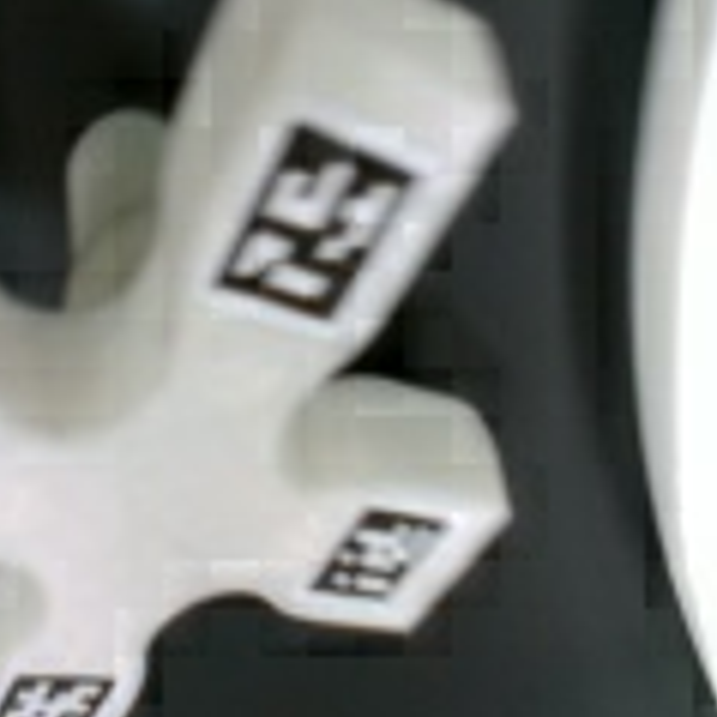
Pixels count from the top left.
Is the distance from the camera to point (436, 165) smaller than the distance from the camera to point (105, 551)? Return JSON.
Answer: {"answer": true}
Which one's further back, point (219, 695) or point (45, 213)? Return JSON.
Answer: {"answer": "point (219, 695)"}
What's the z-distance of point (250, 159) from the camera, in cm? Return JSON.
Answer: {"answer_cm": 10.9}
